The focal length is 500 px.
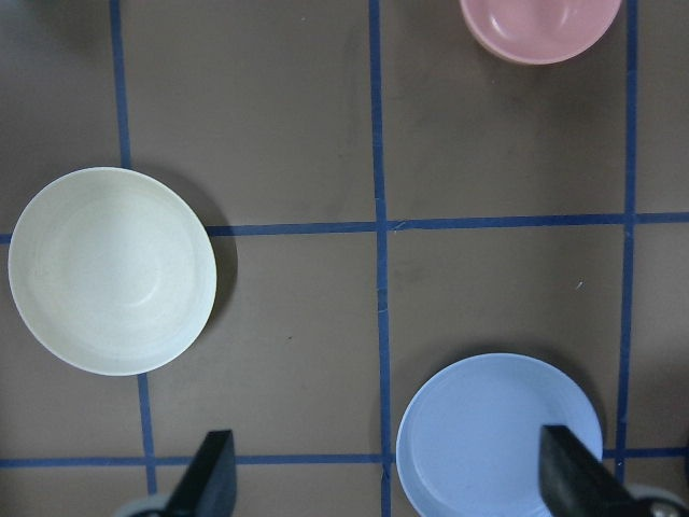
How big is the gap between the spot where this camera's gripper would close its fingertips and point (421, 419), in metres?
0.37

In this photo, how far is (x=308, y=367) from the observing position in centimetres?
50.3

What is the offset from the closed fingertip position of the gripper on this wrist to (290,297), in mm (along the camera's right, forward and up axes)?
(-71, 335, 18)

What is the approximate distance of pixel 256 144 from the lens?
0.48m

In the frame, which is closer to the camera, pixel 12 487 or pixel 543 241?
pixel 543 241

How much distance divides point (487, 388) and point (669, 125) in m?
0.31

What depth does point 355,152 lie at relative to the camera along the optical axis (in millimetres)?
477

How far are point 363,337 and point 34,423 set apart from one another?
14.01 inches

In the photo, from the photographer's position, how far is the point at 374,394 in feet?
1.66

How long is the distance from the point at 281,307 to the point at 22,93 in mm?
325

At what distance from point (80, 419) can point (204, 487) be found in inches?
19.13

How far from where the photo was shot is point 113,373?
1.604 ft

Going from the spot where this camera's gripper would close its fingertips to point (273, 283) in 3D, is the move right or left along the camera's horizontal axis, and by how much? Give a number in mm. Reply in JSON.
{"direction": "left", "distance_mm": 87}

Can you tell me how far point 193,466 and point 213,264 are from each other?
36.7cm

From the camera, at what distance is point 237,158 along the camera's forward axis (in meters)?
0.48

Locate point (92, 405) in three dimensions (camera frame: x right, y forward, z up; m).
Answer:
(-0.268, 0.513, -0.156)

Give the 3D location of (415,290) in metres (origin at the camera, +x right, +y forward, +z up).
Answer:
(0.063, 0.492, -0.035)

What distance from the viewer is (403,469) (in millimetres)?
500

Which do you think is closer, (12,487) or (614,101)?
(614,101)

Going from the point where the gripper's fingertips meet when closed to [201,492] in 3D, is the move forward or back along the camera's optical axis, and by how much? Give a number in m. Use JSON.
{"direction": "back", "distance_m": 0.047}

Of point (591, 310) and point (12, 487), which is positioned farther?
point (12, 487)

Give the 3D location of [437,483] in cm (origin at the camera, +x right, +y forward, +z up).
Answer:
(8.9, 51.3, -23.5)

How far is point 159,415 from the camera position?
51.3 cm

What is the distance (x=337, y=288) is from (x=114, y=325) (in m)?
0.23

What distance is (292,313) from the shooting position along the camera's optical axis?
497 millimetres
